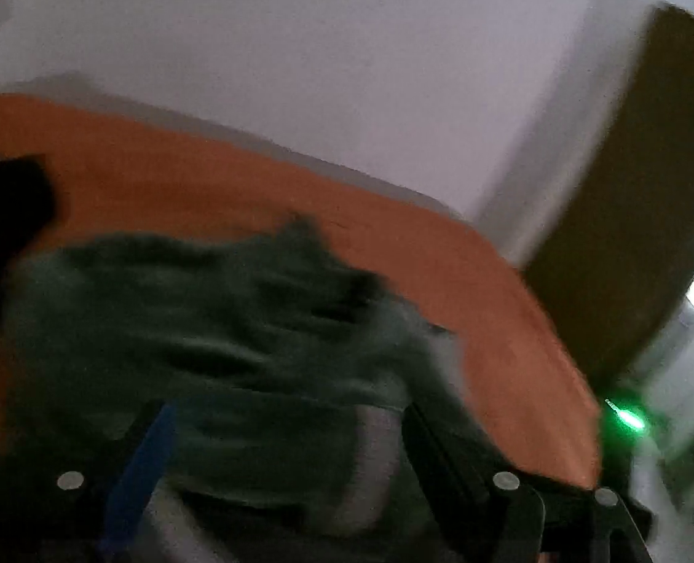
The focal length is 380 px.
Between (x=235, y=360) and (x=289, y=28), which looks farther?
(x=289, y=28)

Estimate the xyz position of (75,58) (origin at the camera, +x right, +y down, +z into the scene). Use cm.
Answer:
(-62.6, -56.5, 62.1)

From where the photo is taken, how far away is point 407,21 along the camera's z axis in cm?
77.5

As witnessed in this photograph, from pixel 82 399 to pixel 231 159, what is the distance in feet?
1.921

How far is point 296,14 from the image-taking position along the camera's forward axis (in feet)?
2.350

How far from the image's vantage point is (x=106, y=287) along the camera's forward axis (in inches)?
11.98

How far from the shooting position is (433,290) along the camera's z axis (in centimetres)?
63.7

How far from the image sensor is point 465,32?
818 millimetres

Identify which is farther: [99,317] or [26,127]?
[26,127]

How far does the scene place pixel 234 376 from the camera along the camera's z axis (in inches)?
12.24

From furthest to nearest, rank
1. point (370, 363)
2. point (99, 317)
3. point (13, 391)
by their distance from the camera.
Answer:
point (370, 363), point (99, 317), point (13, 391)

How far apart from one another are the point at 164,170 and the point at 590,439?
2.795ft

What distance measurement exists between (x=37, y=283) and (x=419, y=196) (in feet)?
3.384

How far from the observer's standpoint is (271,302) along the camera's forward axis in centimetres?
40.5

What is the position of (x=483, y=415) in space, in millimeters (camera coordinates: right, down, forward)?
(175, 162, 430)

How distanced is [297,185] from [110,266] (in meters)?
0.487

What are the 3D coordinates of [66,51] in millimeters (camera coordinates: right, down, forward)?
(-647, -583, 598)

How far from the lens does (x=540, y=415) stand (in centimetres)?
48.9

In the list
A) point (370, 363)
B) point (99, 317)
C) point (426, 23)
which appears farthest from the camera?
point (426, 23)

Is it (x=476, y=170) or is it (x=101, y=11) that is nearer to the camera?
(x=101, y=11)

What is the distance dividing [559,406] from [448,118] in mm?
809

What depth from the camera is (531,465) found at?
0.395 meters

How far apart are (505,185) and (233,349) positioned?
3.832 ft
